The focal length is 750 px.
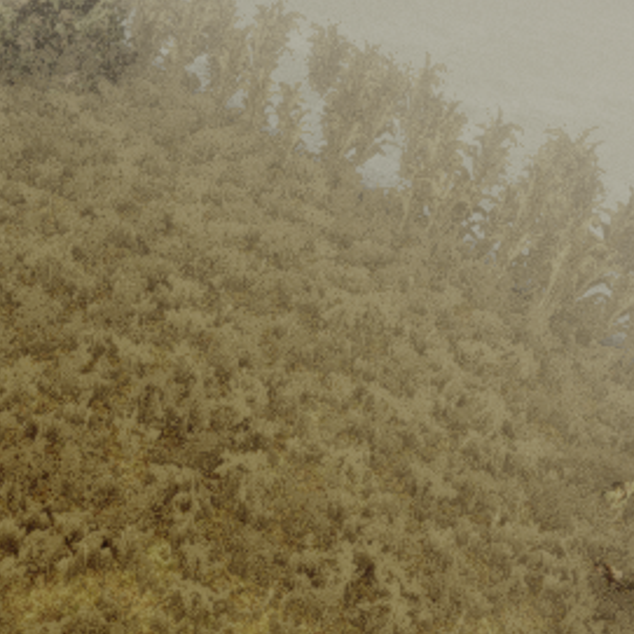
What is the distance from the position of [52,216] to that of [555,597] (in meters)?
8.13

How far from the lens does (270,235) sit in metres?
11.6

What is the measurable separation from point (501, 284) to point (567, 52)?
1909cm

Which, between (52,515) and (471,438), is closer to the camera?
(52,515)

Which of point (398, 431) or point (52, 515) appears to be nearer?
point (52, 515)

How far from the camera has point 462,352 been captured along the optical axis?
1102 cm

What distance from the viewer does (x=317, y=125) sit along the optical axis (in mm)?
16634

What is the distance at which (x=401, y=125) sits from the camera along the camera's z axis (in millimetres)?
17164

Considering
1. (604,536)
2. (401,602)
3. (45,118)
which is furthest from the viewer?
(45,118)

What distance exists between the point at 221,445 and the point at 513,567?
323 cm

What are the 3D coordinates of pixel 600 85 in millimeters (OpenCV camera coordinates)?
(9494, -7987, 25631)

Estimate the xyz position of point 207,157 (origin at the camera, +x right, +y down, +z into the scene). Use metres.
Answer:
(-2.07, -3.00, 13.54)

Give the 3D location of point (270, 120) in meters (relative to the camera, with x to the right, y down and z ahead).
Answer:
(-1.05, -4.38, 16.04)

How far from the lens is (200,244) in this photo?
10.7 metres

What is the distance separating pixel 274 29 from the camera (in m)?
16.6

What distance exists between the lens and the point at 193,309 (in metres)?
9.83

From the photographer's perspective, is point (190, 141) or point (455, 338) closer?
point (455, 338)

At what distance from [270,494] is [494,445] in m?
3.14

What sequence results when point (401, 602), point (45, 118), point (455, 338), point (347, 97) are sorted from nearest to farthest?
point (401, 602) < point (455, 338) < point (45, 118) < point (347, 97)

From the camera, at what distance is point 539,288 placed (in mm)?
12275

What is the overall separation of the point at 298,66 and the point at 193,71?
353 centimetres

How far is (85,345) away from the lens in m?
8.66

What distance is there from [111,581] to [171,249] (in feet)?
15.4
